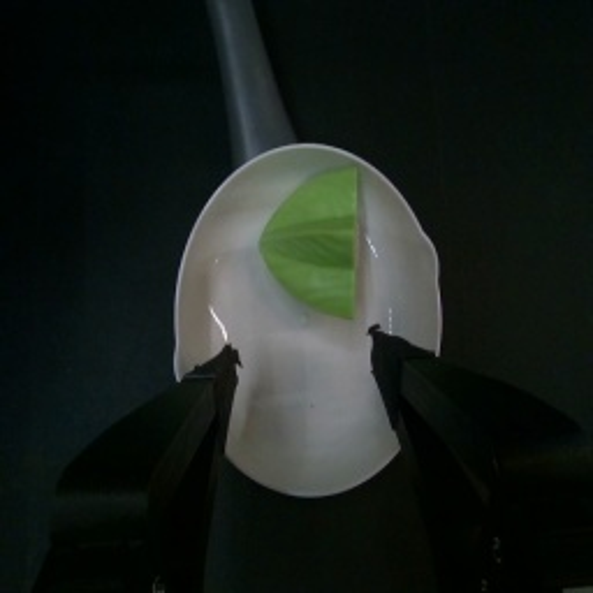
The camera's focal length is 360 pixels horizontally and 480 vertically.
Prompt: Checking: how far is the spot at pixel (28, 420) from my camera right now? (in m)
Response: 0.158

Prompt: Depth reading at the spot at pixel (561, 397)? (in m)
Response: 0.182

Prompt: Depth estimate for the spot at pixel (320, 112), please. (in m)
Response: 0.181

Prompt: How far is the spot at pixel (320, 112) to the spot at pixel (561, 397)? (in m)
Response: 0.163

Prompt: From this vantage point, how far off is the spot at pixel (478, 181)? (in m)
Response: 0.186

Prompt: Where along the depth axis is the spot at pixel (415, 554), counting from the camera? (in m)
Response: 0.169

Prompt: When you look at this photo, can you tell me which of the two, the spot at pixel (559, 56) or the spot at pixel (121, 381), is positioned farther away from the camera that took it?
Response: spot at pixel (559, 56)

